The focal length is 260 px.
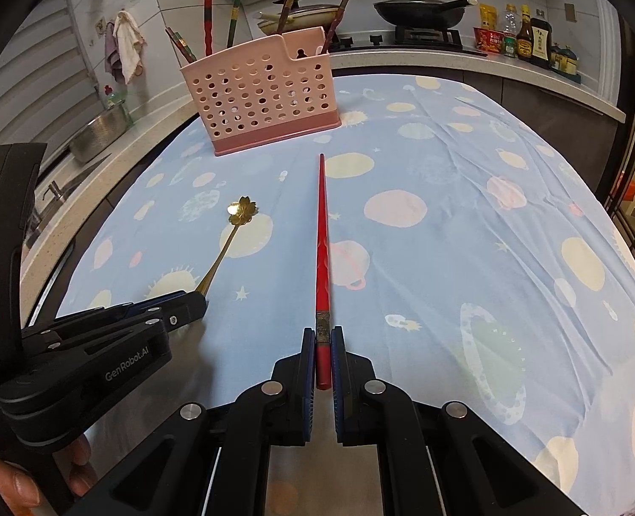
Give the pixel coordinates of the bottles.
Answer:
(530, 36)

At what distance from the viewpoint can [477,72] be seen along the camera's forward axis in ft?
1.512

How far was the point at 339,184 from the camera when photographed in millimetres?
228

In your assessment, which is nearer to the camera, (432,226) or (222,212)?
(432,226)

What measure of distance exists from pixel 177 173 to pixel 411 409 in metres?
0.396

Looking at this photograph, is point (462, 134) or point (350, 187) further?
point (462, 134)

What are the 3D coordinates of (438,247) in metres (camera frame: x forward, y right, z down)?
(0.163, 0.081, -0.008)

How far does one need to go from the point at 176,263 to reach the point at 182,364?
0.097 m

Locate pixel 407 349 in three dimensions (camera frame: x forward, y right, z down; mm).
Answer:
(126, 47, 47)

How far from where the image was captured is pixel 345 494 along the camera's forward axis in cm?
8.3

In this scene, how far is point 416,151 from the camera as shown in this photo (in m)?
0.247

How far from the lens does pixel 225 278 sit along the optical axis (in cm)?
18.3

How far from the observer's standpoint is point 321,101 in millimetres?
296

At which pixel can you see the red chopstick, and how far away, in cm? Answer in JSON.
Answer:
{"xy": [321, 241], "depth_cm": 17.4}

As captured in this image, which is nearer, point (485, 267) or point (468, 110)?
point (485, 267)

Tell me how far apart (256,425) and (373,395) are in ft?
0.115

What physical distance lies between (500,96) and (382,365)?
774mm

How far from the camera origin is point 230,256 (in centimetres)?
19.7

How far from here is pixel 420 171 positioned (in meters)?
0.221
